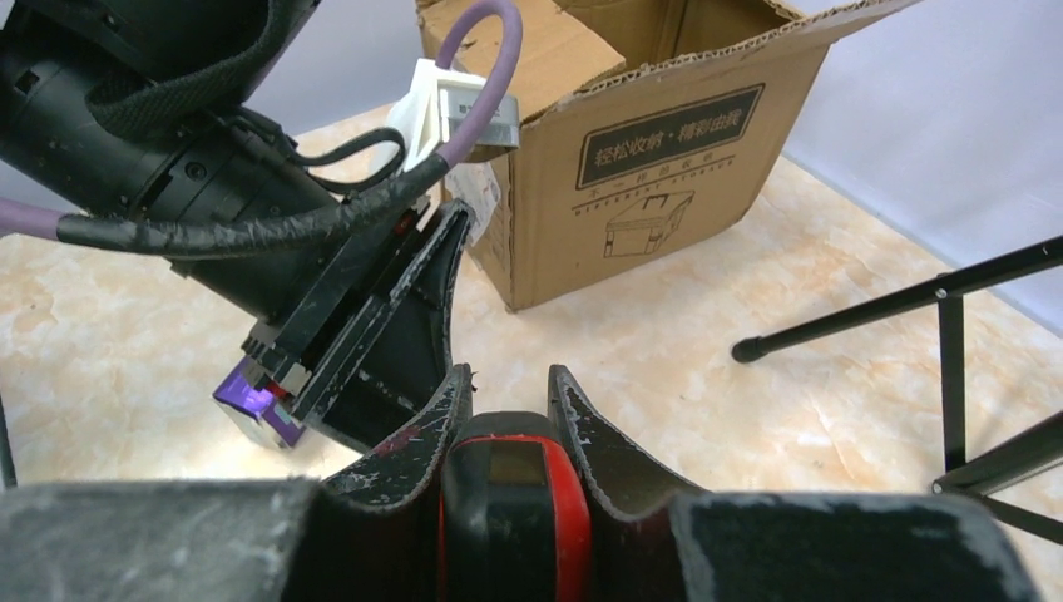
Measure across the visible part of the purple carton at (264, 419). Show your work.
Physical span ~ 5.9 cm
Edges: (227, 376), (288, 446)
Apparent span = sqrt((288 - 227)**2 + (446 - 376)**2) = 93 px
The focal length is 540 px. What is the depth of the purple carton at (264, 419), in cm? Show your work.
Depth = focal length * physical span / apparent span = 540 * 5.9 / 93 = 34.3 cm
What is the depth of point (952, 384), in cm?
31.7
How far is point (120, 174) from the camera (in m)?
0.166
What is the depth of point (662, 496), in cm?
7.0
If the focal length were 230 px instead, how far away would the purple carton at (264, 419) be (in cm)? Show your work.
Depth = focal length * physical span / apparent span = 230 * 5.9 / 93 = 14.6 cm
